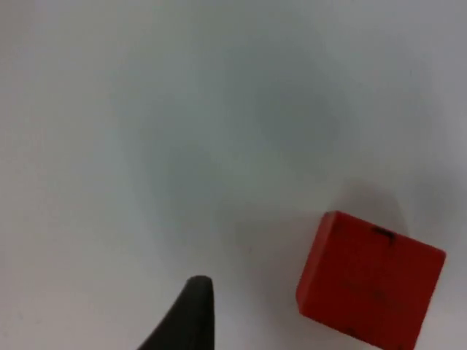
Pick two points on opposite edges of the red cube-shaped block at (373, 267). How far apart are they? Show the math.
Actual size ≈ 5.0 cm
Edge pixels: (348, 334), (388, 229)
Size in the image = √((388 - 348)² + (334 - 229)²) = 112 px
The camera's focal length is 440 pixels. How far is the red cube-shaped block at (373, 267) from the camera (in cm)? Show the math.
Distance from the camera = focal length · actual size / size in the image = 440 · 5.0 / 112 = 19.6 cm
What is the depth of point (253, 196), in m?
0.257
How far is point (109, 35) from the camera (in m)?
0.278
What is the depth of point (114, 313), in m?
0.258
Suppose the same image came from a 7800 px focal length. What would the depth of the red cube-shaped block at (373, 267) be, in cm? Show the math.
Distance from the camera = focal length · actual size / size in the image = 7800 · 5.0 / 112 = 348.2 cm
